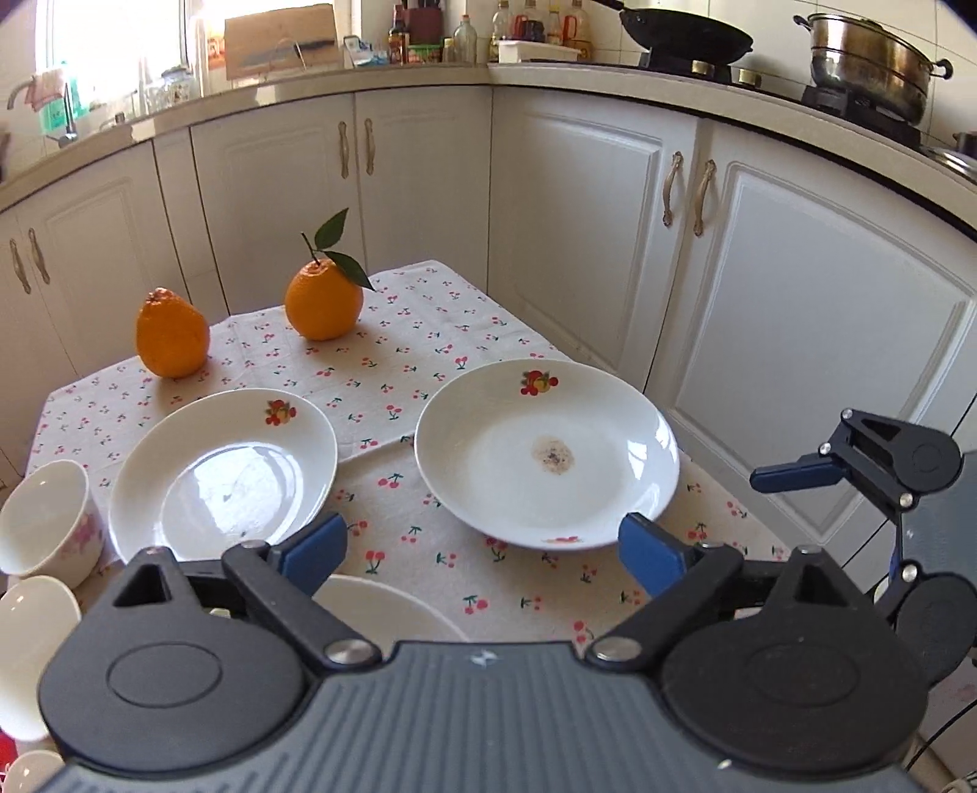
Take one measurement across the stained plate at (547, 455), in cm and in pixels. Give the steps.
True size ≈ 17.9 cm
Edges: (415, 444), (678, 464)
Apparent size = √((678 − 415)² + (464 − 444)²) = 264 px
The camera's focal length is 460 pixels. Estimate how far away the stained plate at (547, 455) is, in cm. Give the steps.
Distance from the camera = focal length × true size ÷ apparent size = 460 × 17.9 ÷ 264 = 31.2 cm
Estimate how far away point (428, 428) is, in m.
0.32
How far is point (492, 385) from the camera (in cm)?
36.6
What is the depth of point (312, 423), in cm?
32.0
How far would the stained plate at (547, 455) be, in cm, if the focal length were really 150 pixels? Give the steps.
Distance from the camera = focal length × true size ÷ apparent size = 150 × 17.9 ÷ 264 = 10.2 cm
